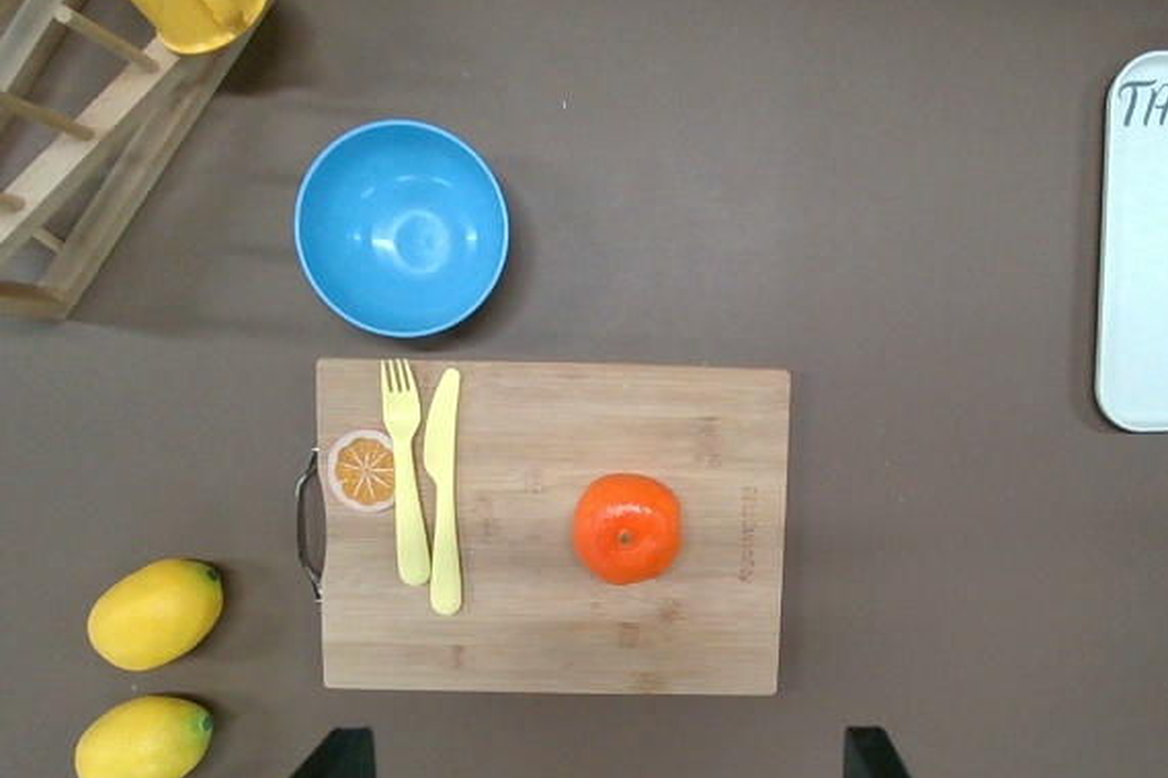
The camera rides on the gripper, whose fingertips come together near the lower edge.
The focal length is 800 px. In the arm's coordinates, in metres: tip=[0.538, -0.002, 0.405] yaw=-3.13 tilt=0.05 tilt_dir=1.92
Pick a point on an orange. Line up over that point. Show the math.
Orange: at (626, 516)
Where the gripper would land: (638, 456)
Offset right in the image: about -0.008 m
Offset up in the image: about -0.031 m
Image right, in the arm's axes = (cos(yaw), sin(yaw)) = (cos(-3.13), sin(-3.13)) = (-1.000, -0.012)
Image up, in the arm's axes = (-sin(yaw), cos(yaw)) = (0.012, -1.000)
Move = offset right * image right + offset up * image up = -0.008 * (-1.000, -0.012) + (-0.031) * (0.012, -1.000) = (0.008, 0.031) m
New position = tip + move = (0.538, -0.002) + (0.008, 0.031) = (0.546, 0.029) m
Length of the move = sqrt(0.008^2 + 0.031^2) = 0.032 m
Lined up before moving (within 0.02 m)? 0.032 >= 0.02, so no
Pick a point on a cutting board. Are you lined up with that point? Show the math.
Cutting board: at (539, 625)
Where the gripper would land: (638, 456)
Offset right in the image: about -0.074 m
Offset up in the image: about -0.122 m
Image right, in the arm's axes = (cos(yaw), sin(yaw)) = (cos(-3.13), sin(-3.13)) = (-1.000, -0.012)
Image up, in the arm's axes = (-sin(yaw), cos(yaw)) = (0.012, -1.000)
Move = offset right * image right + offset up * image up = -0.074 * (-1.000, -0.012) + (-0.122) * (0.012, -1.000) = (0.073, 0.123) m
New position = tip + move = (0.538, -0.002) + (0.073, 0.123) = (0.611, 0.121) m
Length of the move = sqrt(0.073^2 + 0.123^2) = 0.143 m
Lined up (within 0.02 m)? 0.143 >= 0.02, so no
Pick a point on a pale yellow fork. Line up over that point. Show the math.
Pale yellow fork: at (402, 414)
Where the gripper would land: (638, 456)
Offset right in the image: about -0.163 m
Offset up in the image: about 0.034 m
Image right, in the arm's axes = (cos(yaw), sin(yaw)) = (cos(-3.13), sin(-3.13)) = (-1.000, -0.012)
Image up, in the arm's axes = (-sin(yaw), cos(yaw)) = (0.012, -1.000)
Move = offset right * image right + offset up * image up = -0.163 * (-1.000, -0.012) + 0.034 * (0.012, -1.000) = (0.163, -0.032) m
New position = tip + move = (0.538, -0.002) + (0.163, -0.032) = (0.701, -0.034) m
Length of the move = sqrt(0.163^2 + (-0.032)^2) = 0.166 m
Lined up before moving (within 0.02 m)? 0.166 >= 0.02, so no
